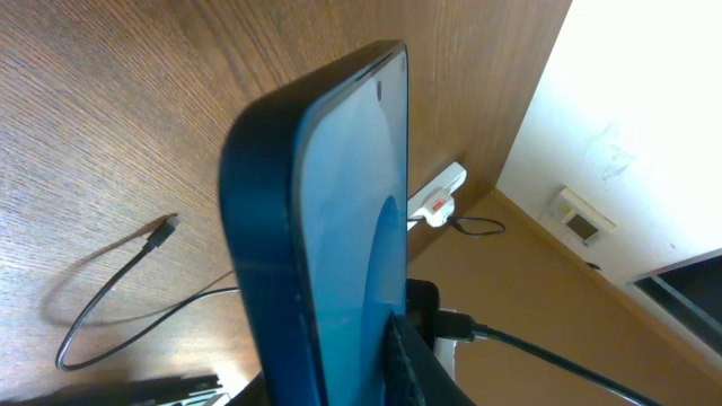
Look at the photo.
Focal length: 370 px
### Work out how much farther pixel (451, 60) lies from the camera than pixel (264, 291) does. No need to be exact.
0.34 m

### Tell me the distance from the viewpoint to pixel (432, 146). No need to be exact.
0.51 m

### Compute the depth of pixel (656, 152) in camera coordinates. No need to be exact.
0.52 m

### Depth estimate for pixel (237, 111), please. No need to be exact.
0.25 m

